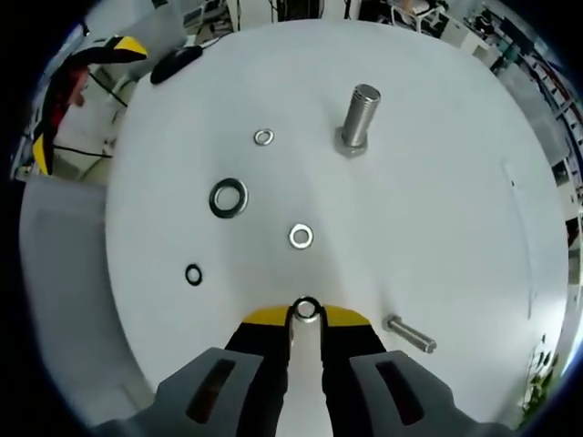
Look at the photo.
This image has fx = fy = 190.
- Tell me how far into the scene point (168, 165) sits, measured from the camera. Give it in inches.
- Around 6.5 in.
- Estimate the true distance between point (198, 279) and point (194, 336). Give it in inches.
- Somewhere around 2.1 in.
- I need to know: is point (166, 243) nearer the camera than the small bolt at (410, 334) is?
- no
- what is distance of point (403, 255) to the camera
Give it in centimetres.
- It's about 14.3 cm away.
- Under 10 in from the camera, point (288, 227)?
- yes
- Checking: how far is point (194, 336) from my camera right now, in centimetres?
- It's roughly 13.1 cm from the lens.
